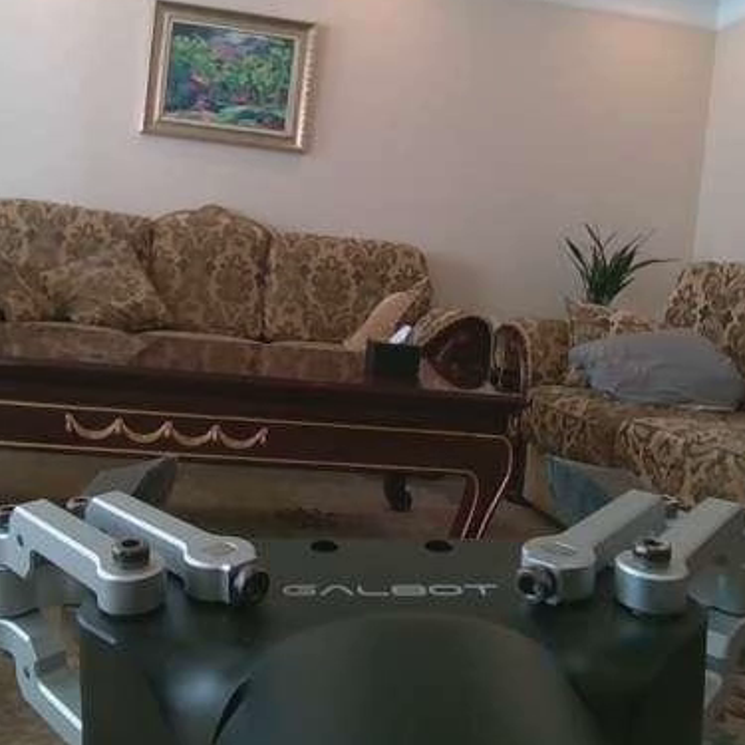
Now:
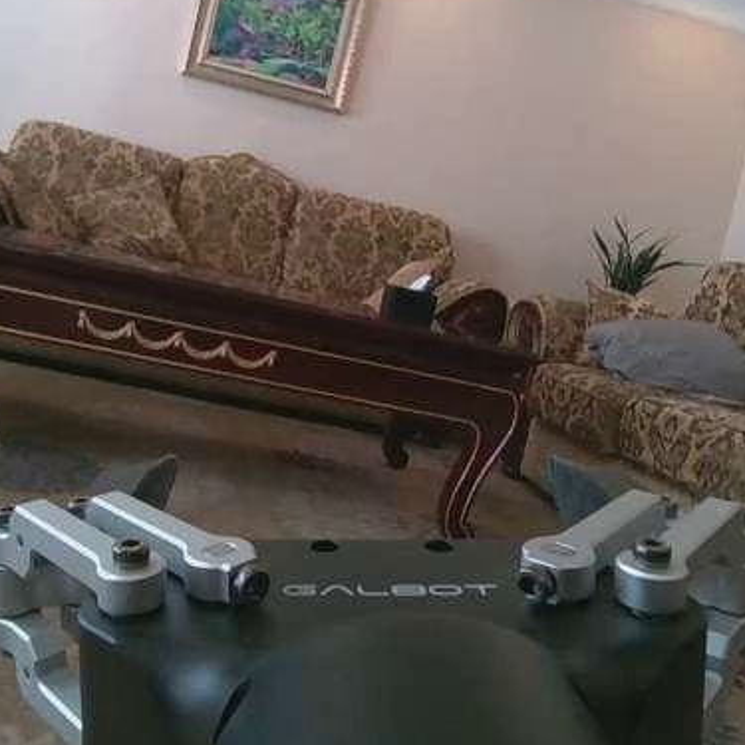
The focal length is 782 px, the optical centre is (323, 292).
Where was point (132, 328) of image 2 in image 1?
[120, 425]
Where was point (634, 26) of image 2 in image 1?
[581, 32]
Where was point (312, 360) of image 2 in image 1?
[303, 431]
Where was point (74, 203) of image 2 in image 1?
[48, 279]
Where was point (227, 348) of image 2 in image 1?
[217, 431]
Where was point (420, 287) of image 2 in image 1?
[401, 339]
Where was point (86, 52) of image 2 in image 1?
[42, 123]
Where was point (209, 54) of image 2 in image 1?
[165, 110]
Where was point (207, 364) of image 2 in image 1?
[200, 450]
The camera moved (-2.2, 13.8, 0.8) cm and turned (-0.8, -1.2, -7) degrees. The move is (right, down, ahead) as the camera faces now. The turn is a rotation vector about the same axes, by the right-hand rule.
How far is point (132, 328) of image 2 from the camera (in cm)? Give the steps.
Same point in image 1: (120, 425)
Lens distortion: small
Without the rotation = (120, 425) rotated by (0.8, 1.2, 7) degrees = (124, 389)
Shift in y = 389 − 328 = 61 px
Pixels from centre = 389 − 292 = 97 px
Depth = (focal length × move down − pixels from centre × move ahead) / shift = (782 × 13.8 − 97 × 0.8) / 61 = (10791.6 − 77.6) / 61 = 10714 / 61 = 175.6 cm
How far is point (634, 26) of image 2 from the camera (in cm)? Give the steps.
Same point in image 1: (581, 32)
Lens distortion: small
Without the rotation = (581, 32) rotated by (0.8, 1.2, 7) degrees = (631, 53)
Shift in y = 53 − 26 = 27 px
Pixels from centre = 53 − 292 = -239 px
Depth = (focal length × move down − pixels from centre × move ahead) / shift = (782 × 13.8 − (-239) × 0.8) / 27 = (10791.6 − (-191.2)) / 27 = 10982.8 / 27 = 406.8 cm
